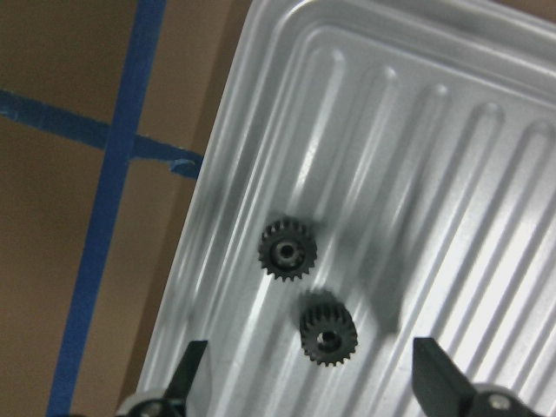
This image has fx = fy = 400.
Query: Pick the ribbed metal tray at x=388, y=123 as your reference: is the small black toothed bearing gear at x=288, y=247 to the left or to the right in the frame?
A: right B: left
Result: B: left
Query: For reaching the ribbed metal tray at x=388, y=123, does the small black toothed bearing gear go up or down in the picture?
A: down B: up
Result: B: up
